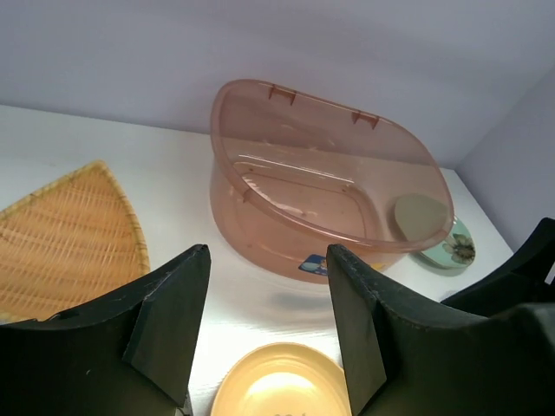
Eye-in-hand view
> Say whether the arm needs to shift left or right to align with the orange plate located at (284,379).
right
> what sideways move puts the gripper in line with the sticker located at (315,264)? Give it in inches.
right 2.2
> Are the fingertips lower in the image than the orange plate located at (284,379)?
No
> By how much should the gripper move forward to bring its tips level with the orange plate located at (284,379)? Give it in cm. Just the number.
2.5
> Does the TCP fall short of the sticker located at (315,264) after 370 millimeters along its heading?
No
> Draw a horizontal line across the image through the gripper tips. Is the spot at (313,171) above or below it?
Above
